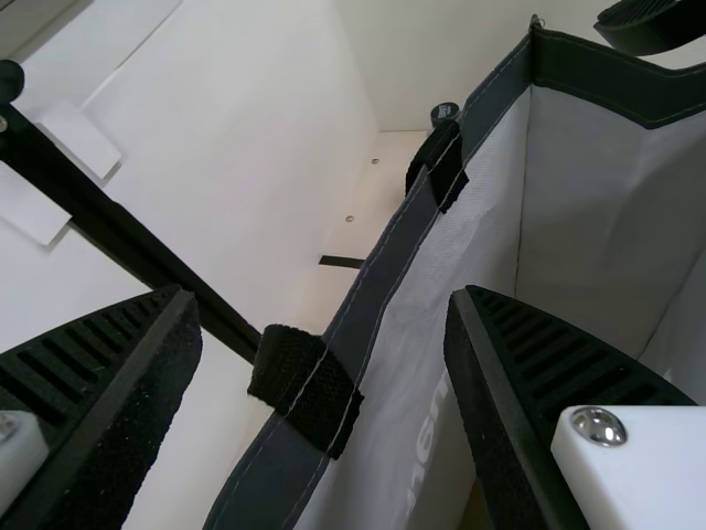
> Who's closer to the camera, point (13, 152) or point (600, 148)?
point (600, 148)
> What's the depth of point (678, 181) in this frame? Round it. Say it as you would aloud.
twenty-two centimetres
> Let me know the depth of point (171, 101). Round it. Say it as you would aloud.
forty-three centimetres
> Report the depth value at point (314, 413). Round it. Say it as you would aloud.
fourteen centimetres
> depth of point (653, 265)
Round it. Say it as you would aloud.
twenty-eight centimetres
